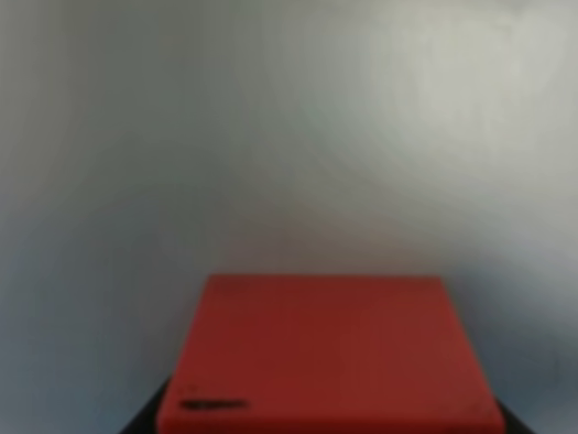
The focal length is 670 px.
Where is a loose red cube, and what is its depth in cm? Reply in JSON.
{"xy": [327, 388], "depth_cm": 8.5}
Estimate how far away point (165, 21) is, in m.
0.103
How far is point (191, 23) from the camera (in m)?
0.103
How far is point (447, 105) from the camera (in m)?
0.109
